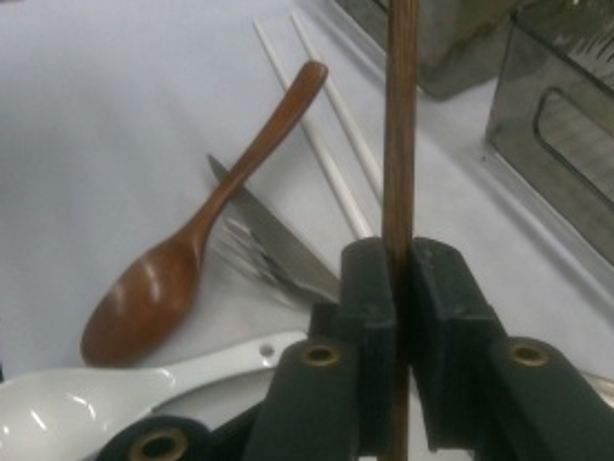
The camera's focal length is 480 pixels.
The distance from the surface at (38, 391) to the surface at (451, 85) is 0.260 m.
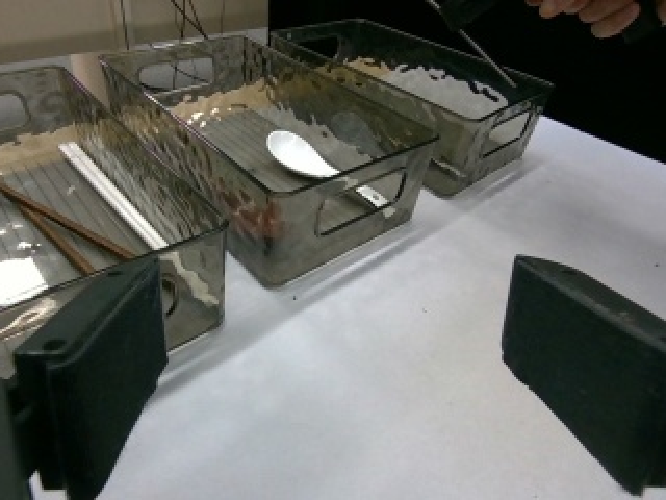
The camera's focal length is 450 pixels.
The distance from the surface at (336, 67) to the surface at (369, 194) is 0.144 m.
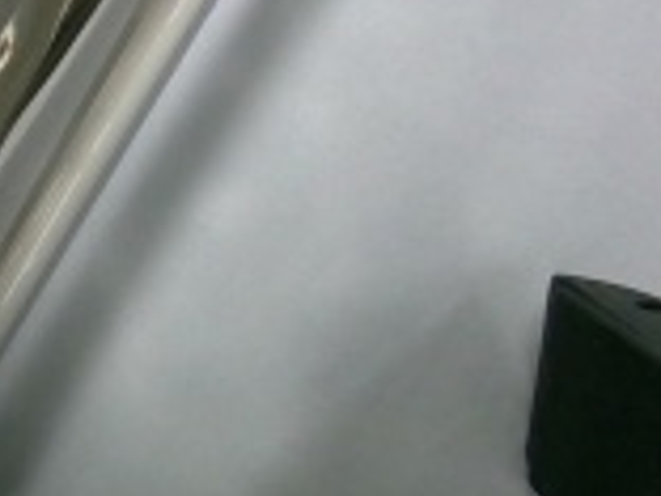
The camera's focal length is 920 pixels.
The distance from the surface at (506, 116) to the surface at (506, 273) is 0.019 m.
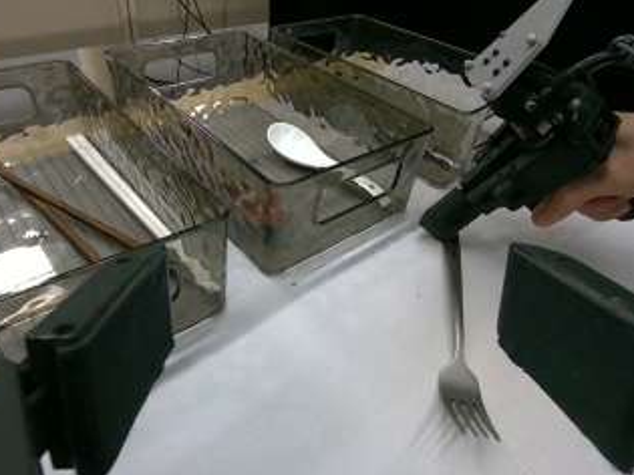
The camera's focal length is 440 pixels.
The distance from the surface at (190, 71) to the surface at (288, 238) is 0.264 m.
